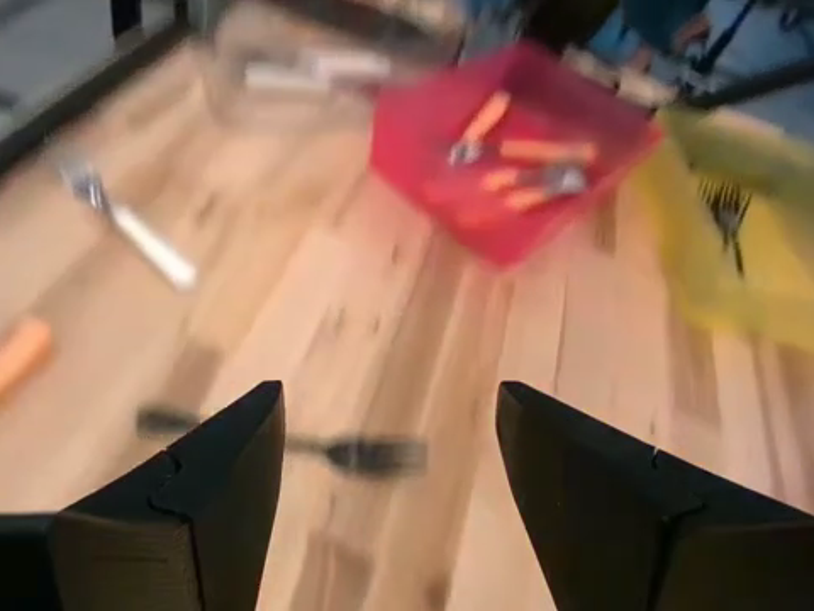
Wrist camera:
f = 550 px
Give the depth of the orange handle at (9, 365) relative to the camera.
About 32.0 cm.
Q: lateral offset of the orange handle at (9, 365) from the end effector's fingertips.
Left: 20.6 cm.
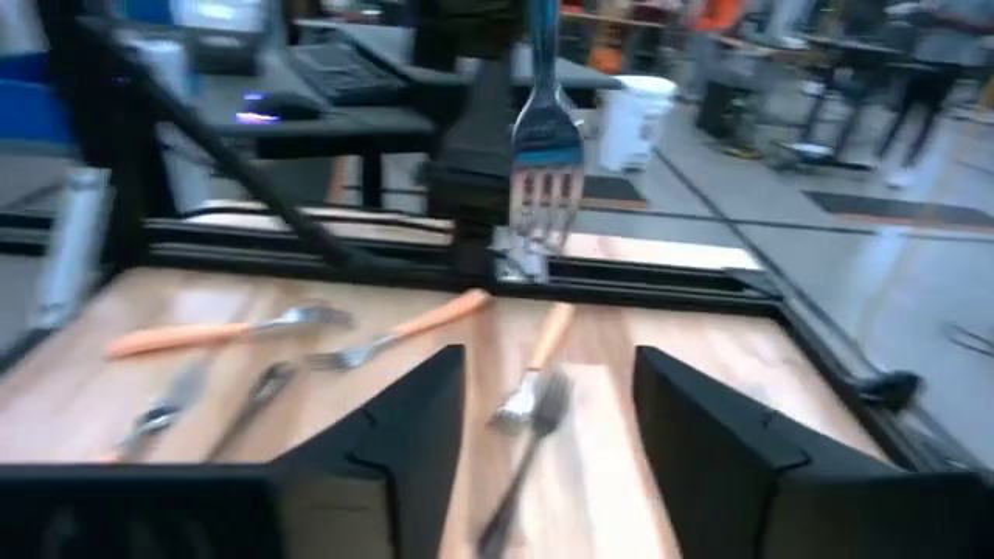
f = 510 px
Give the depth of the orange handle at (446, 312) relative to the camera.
About 51.9 cm.
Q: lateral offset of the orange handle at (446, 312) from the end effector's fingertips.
Left: 7.0 cm.
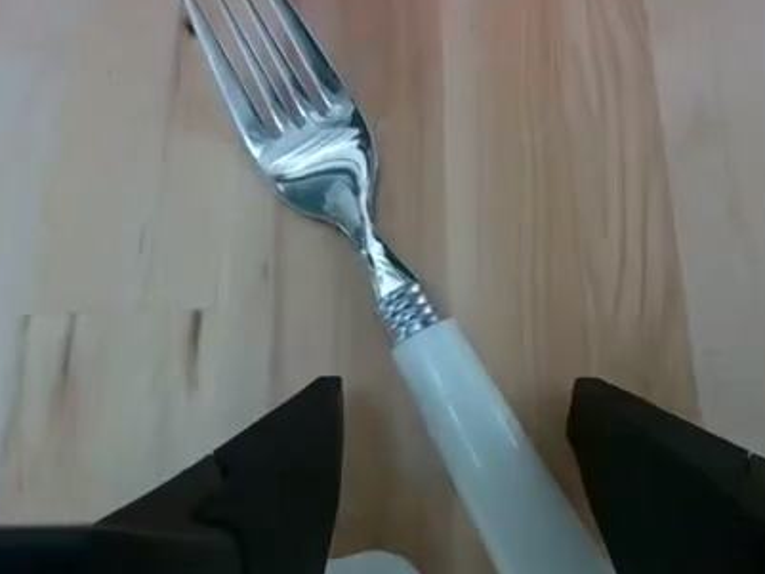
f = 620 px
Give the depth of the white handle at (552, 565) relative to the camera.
About 9.6 cm.
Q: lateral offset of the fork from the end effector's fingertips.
Left: 3.0 cm.
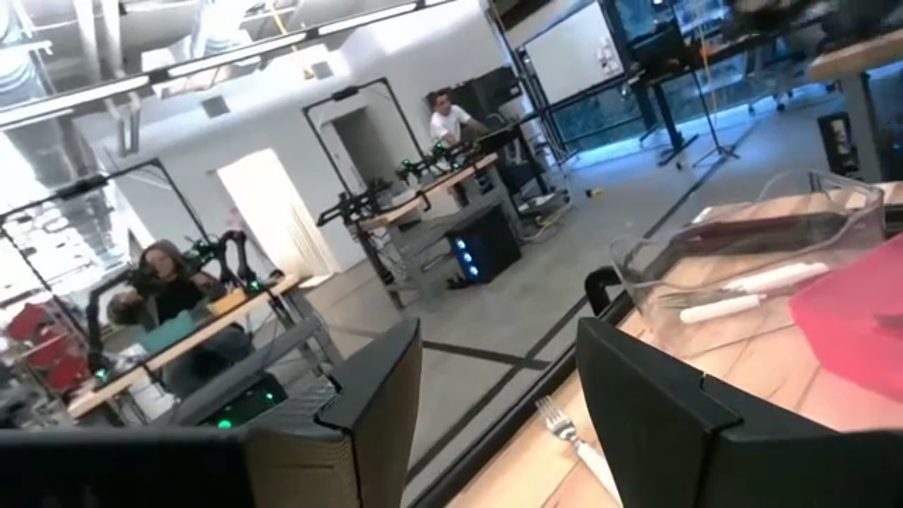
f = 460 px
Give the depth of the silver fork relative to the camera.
About 49.9 cm.
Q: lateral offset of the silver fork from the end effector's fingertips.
Right: 10.1 cm.
